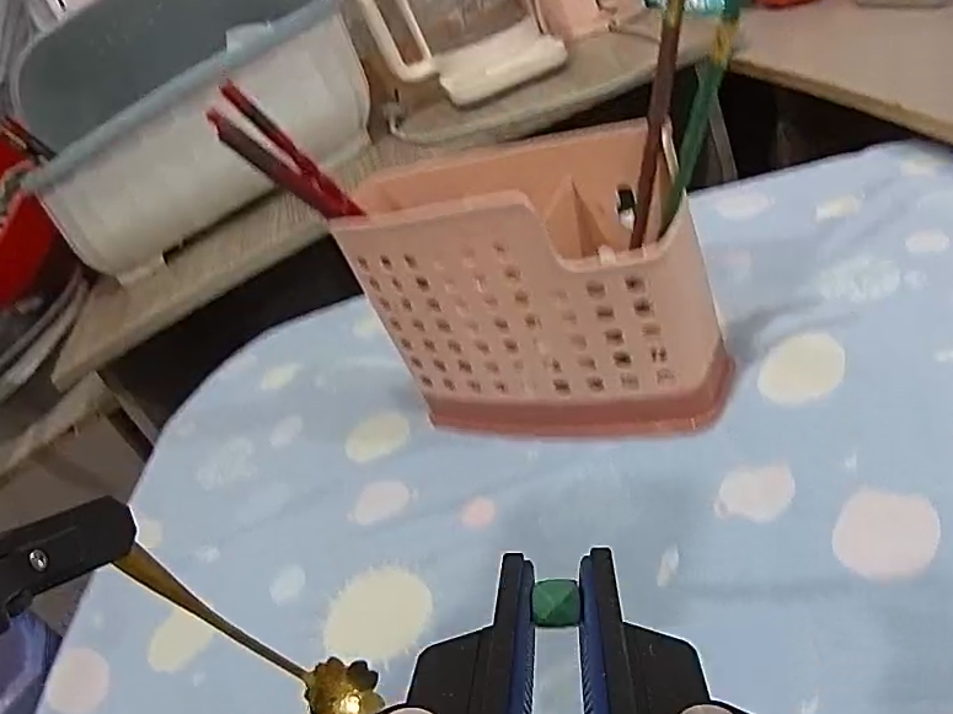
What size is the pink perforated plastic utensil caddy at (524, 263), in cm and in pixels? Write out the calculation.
Real size ≈ 15.9 cm
Edges: (499, 147), (562, 434)
Size in the image = sqrt((562 - 499)^2 + (434 - 147)^2) = 294 px
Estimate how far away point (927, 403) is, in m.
0.343
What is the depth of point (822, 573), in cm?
29.5
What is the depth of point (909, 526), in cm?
29.5
